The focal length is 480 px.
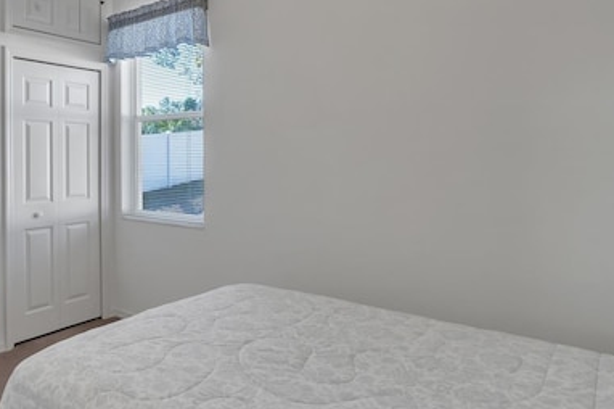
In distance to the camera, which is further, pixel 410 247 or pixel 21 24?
pixel 21 24

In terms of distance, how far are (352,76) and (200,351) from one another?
1563 mm

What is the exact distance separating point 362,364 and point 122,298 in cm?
261

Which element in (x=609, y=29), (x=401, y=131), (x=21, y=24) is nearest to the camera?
(x=609, y=29)

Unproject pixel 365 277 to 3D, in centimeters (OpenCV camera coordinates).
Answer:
(28, 36, 254)

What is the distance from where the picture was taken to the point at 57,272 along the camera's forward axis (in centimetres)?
324

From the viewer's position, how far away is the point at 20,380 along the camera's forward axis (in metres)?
1.37

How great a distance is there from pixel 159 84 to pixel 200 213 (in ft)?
3.33

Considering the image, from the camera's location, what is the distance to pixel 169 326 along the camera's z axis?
5.66ft

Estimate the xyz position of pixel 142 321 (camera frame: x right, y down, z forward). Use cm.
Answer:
(-62, 43, 176)

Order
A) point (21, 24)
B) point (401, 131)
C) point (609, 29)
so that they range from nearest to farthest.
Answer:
1. point (609, 29)
2. point (401, 131)
3. point (21, 24)

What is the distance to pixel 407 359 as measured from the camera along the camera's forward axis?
159cm

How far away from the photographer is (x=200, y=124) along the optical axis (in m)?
3.21

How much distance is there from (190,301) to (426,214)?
1.14 m

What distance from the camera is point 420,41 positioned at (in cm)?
227

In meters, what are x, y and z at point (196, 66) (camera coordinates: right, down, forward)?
(-0.76, -0.95, 3.17)

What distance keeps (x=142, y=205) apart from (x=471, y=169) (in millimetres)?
2420

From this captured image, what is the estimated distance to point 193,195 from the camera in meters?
3.30

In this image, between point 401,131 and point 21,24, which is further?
point 21,24

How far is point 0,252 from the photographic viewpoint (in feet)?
9.50

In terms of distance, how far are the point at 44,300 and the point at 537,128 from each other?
3125 millimetres

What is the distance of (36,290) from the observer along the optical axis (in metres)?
3.13

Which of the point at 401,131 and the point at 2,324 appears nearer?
the point at 401,131
